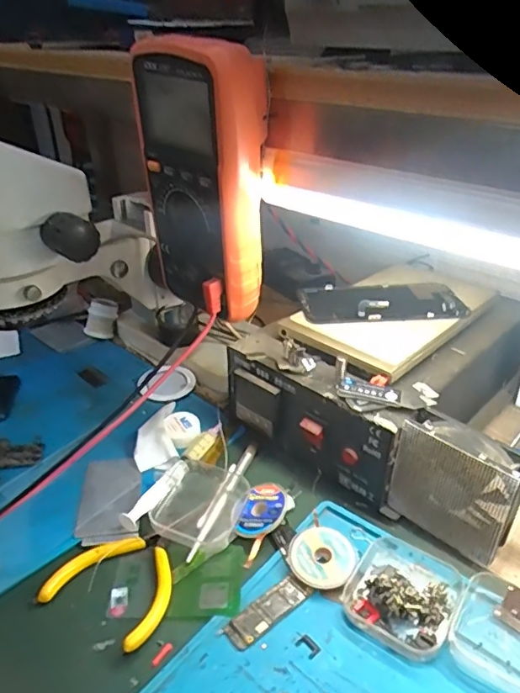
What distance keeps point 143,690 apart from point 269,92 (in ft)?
1.172

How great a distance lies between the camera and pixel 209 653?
32.2 cm

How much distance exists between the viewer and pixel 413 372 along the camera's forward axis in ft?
1.411

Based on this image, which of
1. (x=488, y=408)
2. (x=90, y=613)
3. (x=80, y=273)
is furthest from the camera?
(x=488, y=408)

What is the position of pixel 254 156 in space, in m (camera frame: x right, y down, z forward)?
(-0.003, -0.120, 0.346)

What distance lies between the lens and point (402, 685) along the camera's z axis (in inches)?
11.90

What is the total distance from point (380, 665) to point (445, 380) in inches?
8.03

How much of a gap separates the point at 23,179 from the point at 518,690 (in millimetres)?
433

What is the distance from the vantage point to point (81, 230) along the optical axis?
39.5cm

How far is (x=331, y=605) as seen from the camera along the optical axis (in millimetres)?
344

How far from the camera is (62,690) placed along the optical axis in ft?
0.997

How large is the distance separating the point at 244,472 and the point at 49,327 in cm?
33.8

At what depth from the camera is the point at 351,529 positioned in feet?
1.316

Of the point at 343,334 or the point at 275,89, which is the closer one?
the point at 275,89

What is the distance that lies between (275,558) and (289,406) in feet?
0.377

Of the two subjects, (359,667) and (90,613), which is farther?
(90,613)

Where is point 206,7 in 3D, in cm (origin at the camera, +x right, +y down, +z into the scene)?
(-6.2, -39.3, 63.4)

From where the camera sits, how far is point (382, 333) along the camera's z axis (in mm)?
455

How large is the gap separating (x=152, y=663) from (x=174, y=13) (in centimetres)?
64.3

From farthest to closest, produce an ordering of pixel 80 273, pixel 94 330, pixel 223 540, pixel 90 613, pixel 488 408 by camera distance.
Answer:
1. pixel 94 330
2. pixel 488 408
3. pixel 80 273
4. pixel 223 540
5. pixel 90 613

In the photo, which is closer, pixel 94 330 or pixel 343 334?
pixel 343 334

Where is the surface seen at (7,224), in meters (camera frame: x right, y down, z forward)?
(-0.177, -0.086, 0.384)

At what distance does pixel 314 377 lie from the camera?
1.384ft
